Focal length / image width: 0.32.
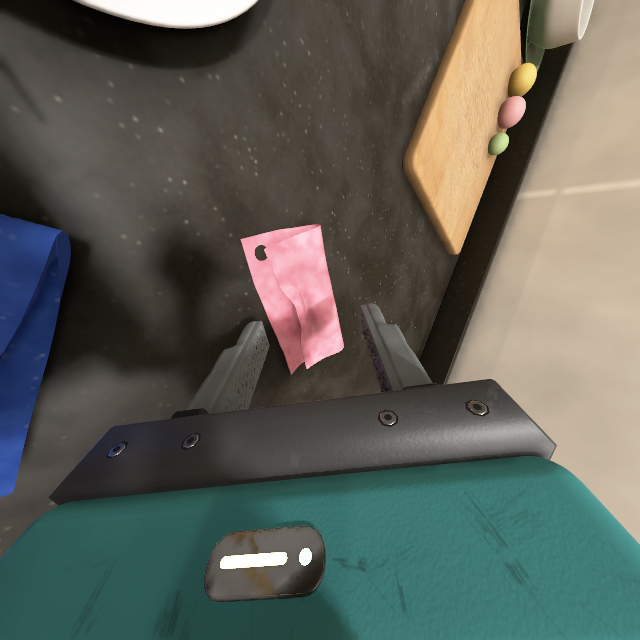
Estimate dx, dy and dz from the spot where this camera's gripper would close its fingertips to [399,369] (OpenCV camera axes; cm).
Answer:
(3.5, 1.5, -6.5)

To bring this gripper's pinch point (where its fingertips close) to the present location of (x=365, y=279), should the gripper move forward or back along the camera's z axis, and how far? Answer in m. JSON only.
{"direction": "forward", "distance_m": 0.097}

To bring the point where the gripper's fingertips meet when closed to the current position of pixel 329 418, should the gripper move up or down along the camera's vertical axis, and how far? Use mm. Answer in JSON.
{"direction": "down", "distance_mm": 21}

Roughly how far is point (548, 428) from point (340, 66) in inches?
17.19

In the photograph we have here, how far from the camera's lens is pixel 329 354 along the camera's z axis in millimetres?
228

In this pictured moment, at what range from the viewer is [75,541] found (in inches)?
1.72

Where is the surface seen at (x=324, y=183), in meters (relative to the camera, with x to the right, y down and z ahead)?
(0.004, -0.109, 0.185)

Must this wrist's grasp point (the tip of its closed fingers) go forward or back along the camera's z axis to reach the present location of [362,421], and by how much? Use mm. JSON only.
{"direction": "back", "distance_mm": 96}

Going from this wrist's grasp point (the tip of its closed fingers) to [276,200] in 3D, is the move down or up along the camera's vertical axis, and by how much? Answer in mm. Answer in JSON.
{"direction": "up", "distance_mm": 87}

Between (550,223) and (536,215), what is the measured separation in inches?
0.97

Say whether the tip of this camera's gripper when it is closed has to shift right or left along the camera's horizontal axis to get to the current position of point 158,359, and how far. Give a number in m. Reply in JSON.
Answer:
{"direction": "left", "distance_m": 0.090}

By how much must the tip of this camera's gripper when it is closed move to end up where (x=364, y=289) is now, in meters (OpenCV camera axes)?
(0.053, -0.037, 0.100)

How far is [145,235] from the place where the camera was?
0.120 metres

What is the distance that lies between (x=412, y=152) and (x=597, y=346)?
321mm

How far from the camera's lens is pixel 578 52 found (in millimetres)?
389

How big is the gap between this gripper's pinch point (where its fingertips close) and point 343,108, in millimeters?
171

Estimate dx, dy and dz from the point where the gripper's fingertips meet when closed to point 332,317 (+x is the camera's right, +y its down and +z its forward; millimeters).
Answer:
(16, -6, 55)

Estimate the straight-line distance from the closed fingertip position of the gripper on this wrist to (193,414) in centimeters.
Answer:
8.7

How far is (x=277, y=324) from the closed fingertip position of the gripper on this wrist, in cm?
4.4

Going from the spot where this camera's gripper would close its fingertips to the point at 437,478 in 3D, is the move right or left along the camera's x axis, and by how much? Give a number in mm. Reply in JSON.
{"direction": "right", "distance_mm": 26}
